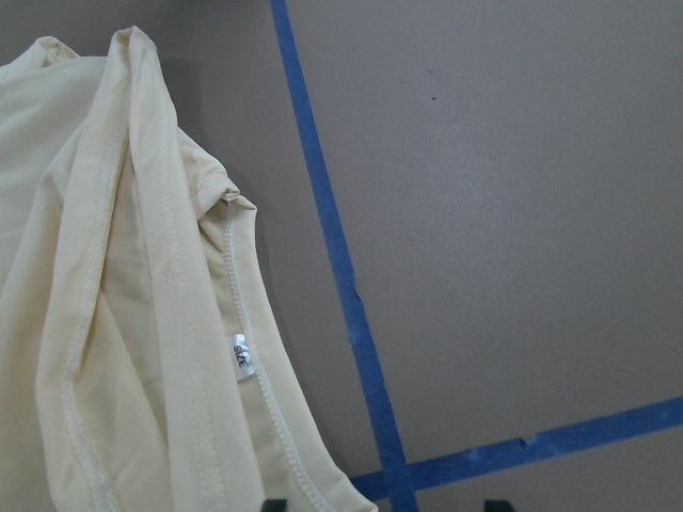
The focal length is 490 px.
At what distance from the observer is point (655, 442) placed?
0.191m

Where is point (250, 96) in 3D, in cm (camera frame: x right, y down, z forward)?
(-5.5, -9.5, 29.6)

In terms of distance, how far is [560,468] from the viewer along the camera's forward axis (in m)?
0.190

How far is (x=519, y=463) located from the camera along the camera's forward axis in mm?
193

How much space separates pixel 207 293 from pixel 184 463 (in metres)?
0.073

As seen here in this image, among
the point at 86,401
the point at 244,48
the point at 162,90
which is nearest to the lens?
the point at 86,401

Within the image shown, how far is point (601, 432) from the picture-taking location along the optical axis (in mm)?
195

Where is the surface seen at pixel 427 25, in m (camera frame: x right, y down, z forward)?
(0.052, -0.142, 0.306)

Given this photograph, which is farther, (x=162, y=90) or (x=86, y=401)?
(x=162, y=90)

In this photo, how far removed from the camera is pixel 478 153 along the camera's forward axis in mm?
260

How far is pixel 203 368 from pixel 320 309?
5.8cm

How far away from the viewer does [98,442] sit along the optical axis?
214 mm

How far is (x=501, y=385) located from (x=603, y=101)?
16.8 cm

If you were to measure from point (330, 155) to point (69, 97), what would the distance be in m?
0.164

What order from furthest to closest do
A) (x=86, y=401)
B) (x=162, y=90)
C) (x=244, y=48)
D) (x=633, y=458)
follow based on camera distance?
1. (x=244, y=48)
2. (x=162, y=90)
3. (x=86, y=401)
4. (x=633, y=458)

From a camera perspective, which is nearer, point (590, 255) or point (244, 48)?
point (590, 255)

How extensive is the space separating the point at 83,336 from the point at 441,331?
164mm

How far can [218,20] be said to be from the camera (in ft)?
1.078

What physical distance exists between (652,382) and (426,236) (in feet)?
0.370

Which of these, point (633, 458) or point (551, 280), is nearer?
point (633, 458)

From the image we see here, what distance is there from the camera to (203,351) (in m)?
0.218

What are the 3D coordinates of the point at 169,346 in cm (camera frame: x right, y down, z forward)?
(-7.8, 4.1, 22.3)

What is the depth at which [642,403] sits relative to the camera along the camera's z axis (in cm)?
19.7
